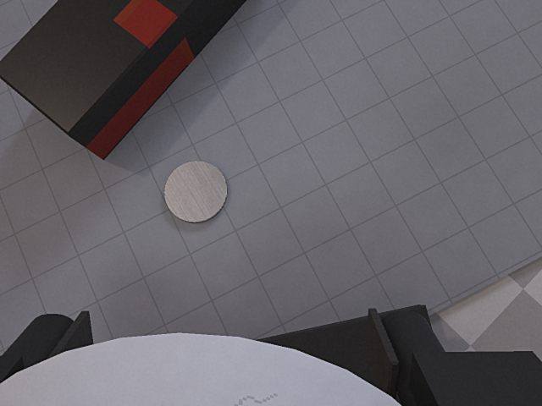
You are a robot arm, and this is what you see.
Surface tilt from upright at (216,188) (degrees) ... 90
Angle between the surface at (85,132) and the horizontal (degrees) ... 90
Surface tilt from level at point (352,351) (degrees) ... 0
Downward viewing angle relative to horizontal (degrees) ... 78
